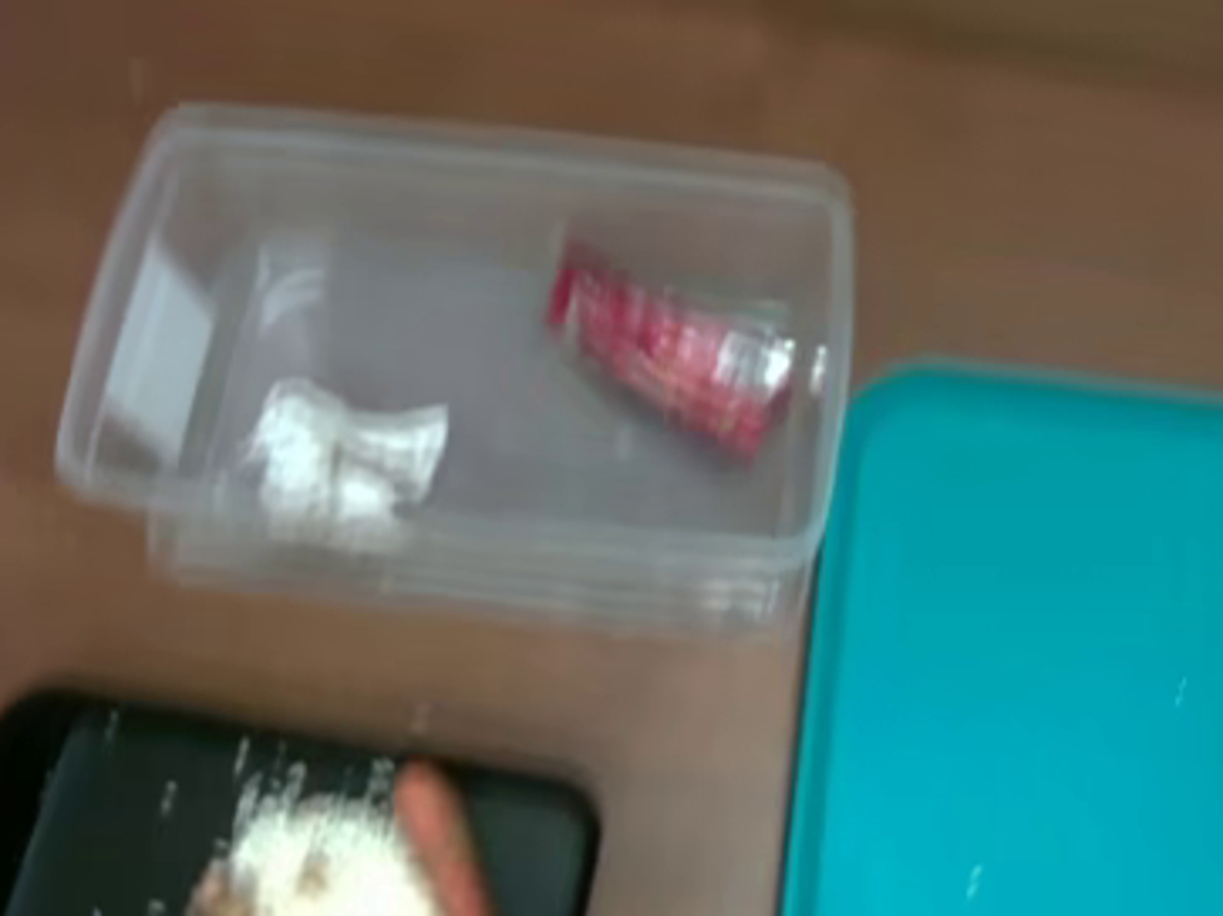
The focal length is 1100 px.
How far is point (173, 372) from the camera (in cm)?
50.7
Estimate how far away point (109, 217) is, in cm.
58.9
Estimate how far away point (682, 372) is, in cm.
55.2
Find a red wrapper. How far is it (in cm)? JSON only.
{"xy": [705, 365], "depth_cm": 55.9}
